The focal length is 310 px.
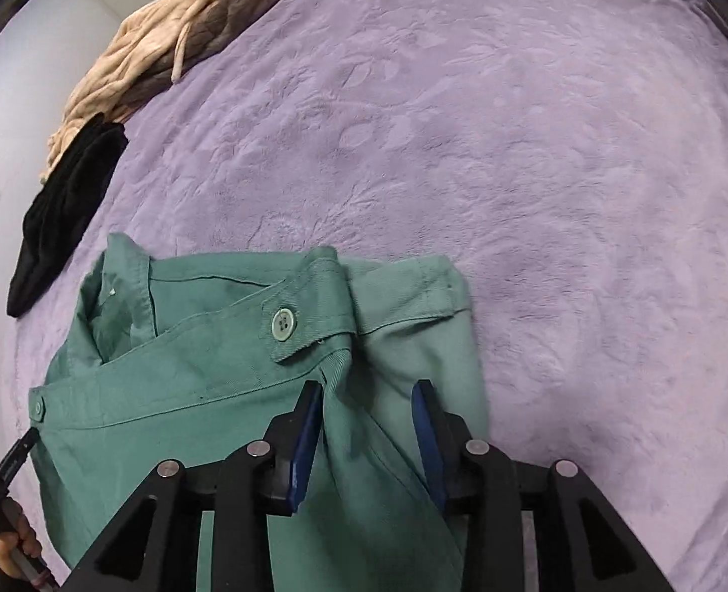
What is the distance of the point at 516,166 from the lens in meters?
0.150

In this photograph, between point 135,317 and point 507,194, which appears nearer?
point 507,194

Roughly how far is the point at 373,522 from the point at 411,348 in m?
0.078

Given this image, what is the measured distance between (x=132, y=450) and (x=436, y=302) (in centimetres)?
21.9

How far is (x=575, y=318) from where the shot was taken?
120mm

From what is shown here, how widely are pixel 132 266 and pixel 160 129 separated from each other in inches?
9.19

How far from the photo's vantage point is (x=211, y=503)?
0.203 ft

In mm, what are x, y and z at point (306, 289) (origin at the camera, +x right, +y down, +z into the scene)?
(-25, -3, 133)

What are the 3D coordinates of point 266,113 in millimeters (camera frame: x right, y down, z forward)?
(-83, -157, 220)

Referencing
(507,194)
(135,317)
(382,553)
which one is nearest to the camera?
(382,553)

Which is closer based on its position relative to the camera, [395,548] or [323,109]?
[395,548]

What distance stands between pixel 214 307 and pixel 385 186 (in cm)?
11.9

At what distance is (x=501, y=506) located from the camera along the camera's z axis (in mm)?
52

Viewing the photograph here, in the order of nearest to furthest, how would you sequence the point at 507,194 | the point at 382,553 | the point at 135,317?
the point at 382,553, the point at 507,194, the point at 135,317

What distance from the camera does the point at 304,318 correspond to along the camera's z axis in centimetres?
12.9

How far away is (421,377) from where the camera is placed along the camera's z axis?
0.400ft

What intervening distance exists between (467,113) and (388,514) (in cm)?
23.0

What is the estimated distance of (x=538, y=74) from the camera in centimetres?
16.4

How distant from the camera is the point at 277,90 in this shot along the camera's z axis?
0.746ft

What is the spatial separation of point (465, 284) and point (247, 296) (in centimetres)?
11.0

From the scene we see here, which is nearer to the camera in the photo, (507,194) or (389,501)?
(389,501)

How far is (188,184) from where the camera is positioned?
0.719 feet

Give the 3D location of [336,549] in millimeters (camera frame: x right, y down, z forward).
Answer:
(-12, 113, 103)
